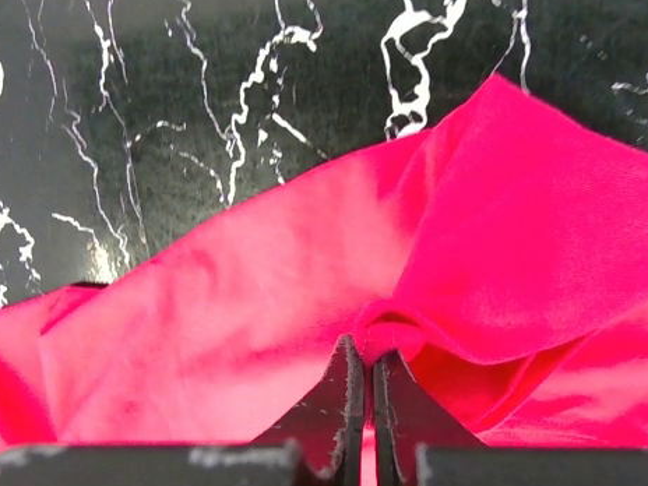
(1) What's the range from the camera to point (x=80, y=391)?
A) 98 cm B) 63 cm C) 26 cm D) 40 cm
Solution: C)
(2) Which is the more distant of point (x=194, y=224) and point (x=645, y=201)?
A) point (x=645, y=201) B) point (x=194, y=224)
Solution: B)
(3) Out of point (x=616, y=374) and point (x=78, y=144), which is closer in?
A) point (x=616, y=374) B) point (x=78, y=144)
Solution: A)
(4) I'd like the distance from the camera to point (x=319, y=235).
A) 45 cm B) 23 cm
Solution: B)
